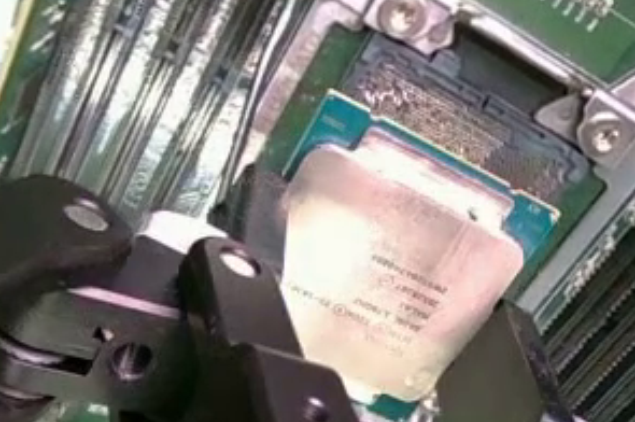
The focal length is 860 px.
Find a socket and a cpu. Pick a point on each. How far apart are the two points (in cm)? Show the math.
Socket: pixel (459, 95), depth ≈ 16.6 cm
Cpu: pixel (401, 274), depth ≈ 14.7 cm
Gap across the image ≈ 3.9 cm
Depth gap = 16.6 - 14.7 = 1.9 cm
Distance = sqrt(gap across the image^2 + depth gap^2) = sqrt(3.9^2 + 1.9^2) = 4.3 cm
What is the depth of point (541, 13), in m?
0.159
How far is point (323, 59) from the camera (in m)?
0.164
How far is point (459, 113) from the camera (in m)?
0.168
